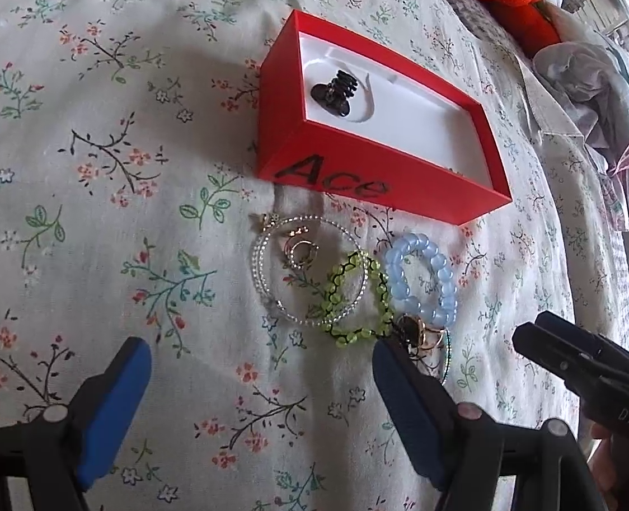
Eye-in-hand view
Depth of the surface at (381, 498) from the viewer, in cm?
16.4 centimeters
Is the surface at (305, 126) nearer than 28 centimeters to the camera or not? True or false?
true
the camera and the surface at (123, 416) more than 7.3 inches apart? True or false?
false
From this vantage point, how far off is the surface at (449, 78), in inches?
15.2 inches
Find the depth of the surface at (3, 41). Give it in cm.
11.9 centimeters
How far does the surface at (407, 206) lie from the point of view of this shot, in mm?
233 millimeters
